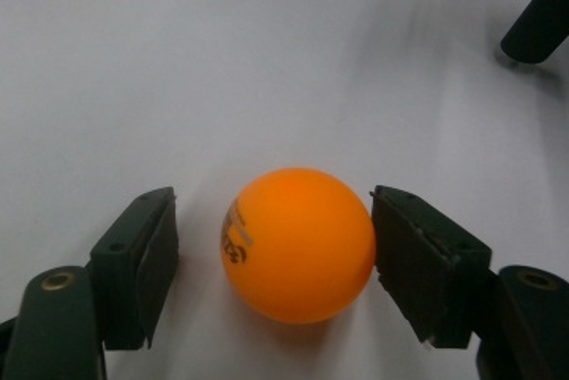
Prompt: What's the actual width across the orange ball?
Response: 0.033 m.

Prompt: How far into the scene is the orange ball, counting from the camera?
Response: 0.068 m.

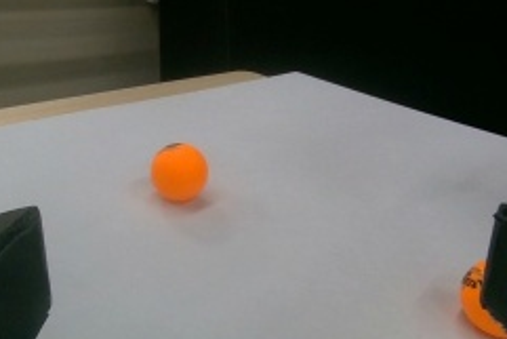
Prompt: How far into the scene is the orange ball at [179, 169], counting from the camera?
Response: 0.304 m.

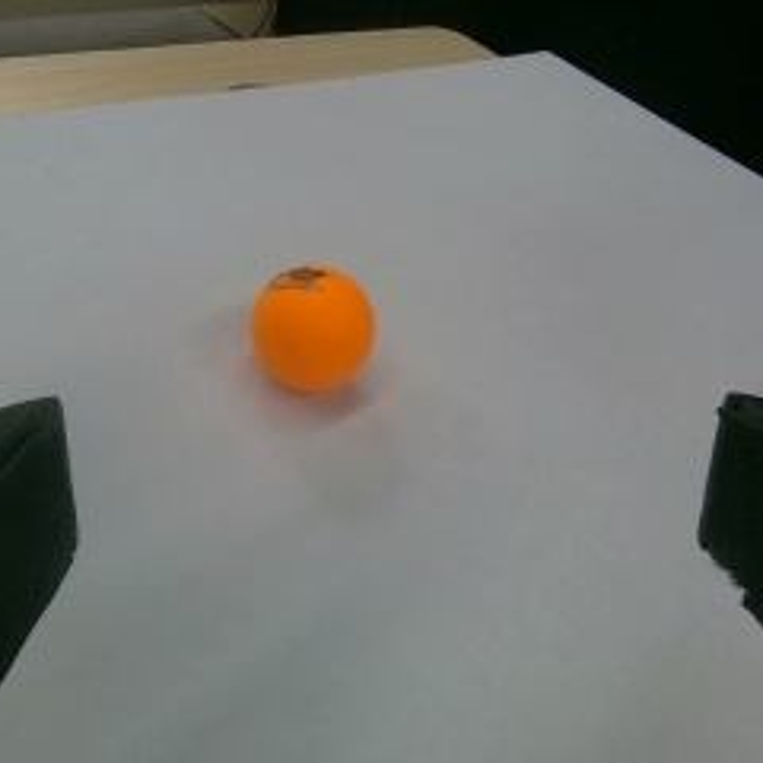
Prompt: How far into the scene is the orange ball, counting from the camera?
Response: 0.206 m.

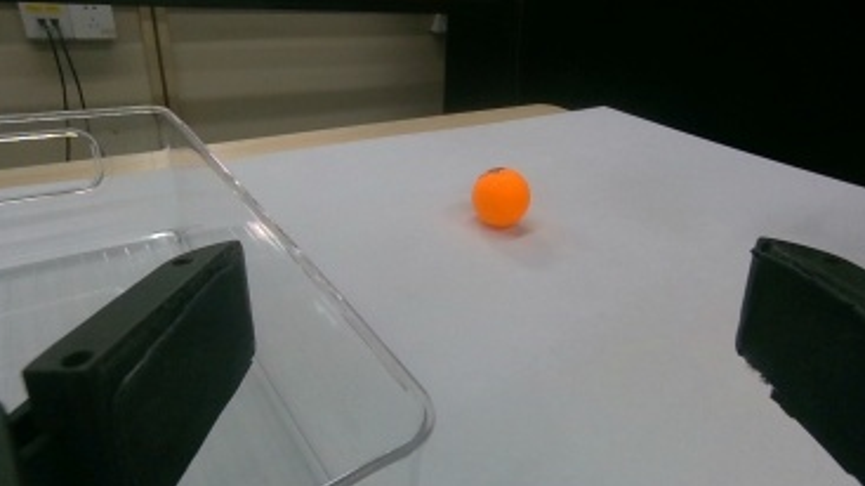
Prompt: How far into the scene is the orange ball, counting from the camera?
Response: 0.336 m.

